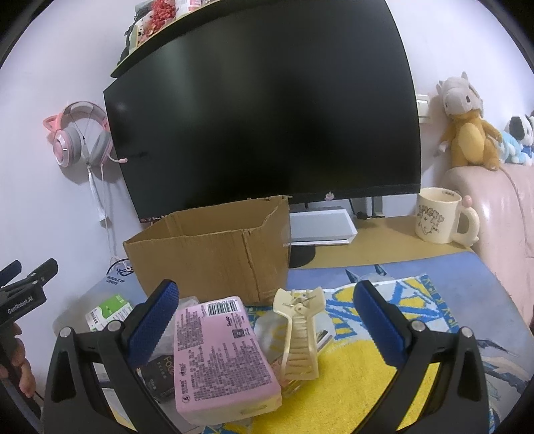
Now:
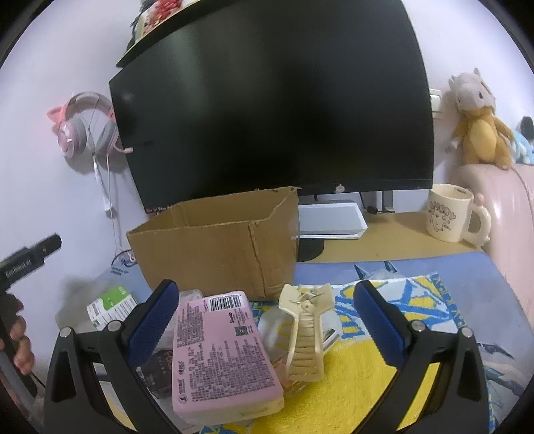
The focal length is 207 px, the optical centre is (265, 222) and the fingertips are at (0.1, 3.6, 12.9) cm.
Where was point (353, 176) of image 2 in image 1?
[343, 183]
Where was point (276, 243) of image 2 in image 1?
[269, 250]
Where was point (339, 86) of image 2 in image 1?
[328, 96]
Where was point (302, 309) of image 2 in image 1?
[295, 312]
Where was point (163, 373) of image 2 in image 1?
[163, 378]
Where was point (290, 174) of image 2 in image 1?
[280, 183]
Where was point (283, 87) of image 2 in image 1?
[275, 99]
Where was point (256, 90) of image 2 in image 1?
[249, 102]
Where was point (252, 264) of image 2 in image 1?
[246, 271]
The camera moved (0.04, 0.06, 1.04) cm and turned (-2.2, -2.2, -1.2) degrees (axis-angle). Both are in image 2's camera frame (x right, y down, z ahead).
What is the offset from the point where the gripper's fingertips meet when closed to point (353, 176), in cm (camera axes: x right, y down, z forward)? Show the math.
In image 1: (343, 183)
Lens distortion: small
Without the rotation = (343, 183) rotated by (2.2, 2.2, 1.2) degrees = (354, 176)
Disparity in x = 354 − 353 = 1 px, too small to triangulate
Depth by eye ≈ 29.0 cm
Right of the camera ≈ 13.5 cm
Down from the camera ≈ -7.1 cm
From the fingertips = (right, down, depth) − fingertips = (13.5, -7.1, 29.0) − (0.1, 3.6, 12.9) = (13.4, -10.7, 16.1) cm
Between the fingers? no
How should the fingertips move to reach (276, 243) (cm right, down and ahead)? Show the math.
In image 1: (269, 250)
Lens distortion: small
Without the rotation = (269, 250) rotated by (2.2, 2.2, 1.2) degrees = (276, 242)
Disparity in y = 242 − 243 = -1 px, too small to triangulate
Depth by eye ≈ 20.7 cm
Right of the camera = (x − centre x) × depth / focal length = (276 − 265) × 20.7 / 207 = 1.1 cm
Down from the camera = (y − centre y) × depth / focal length = (243 − 222) × 20.7 / 207 = 2.1 cm
From the fingertips = (right, down, depth) − fingertips = (1.1, 2.1, 20.7) − (0.1, 3.6, 12.9) = (1.0, -1.5, 7.8) cm
Between the fingers? no
